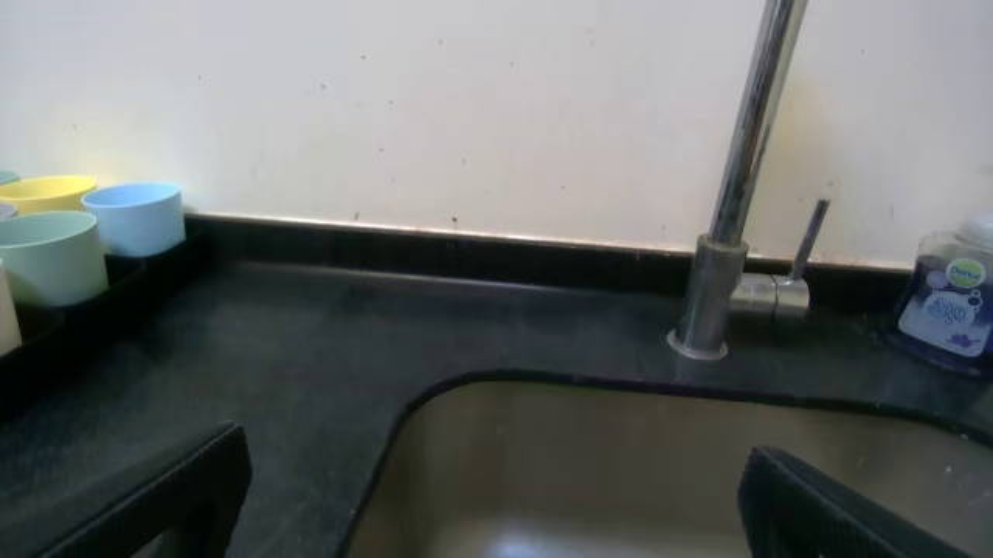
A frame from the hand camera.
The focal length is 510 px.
Input: How far must the jaws travel forward to reach the level of the faucet? Give it in metres.
Output: 0.264m
Input: Fingertips: closer than 1m to the green cup at (50, 241)? Answer yes or no.
Output: Yes
Input: Which way to the faucet from the tool tip, left or right?
Output: Right
